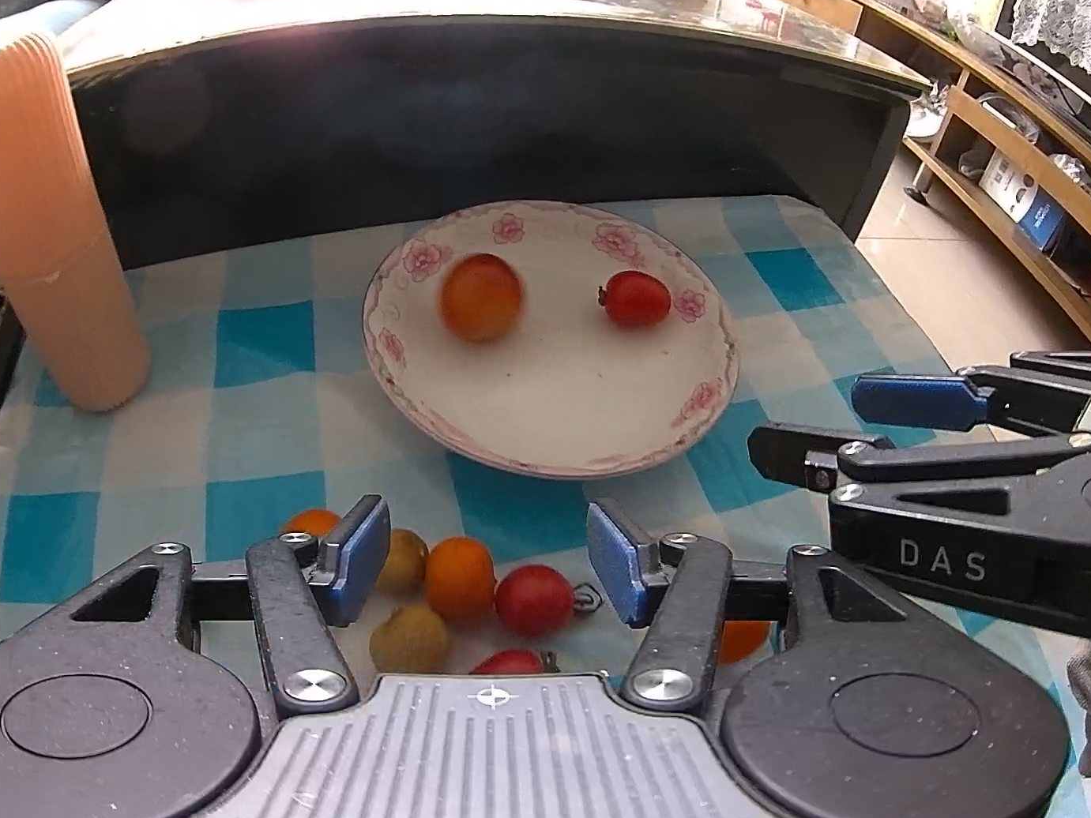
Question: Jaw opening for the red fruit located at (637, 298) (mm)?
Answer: 36 mm

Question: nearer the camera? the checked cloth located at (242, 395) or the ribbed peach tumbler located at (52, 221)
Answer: The ribbed peach tumbler

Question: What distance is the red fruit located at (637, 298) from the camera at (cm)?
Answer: 28.7 cm

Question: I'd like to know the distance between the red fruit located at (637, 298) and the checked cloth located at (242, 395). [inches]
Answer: 7.8 in

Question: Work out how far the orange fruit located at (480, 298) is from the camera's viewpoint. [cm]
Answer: 27.8 cm

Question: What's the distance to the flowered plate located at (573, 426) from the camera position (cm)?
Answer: 26.0 cm

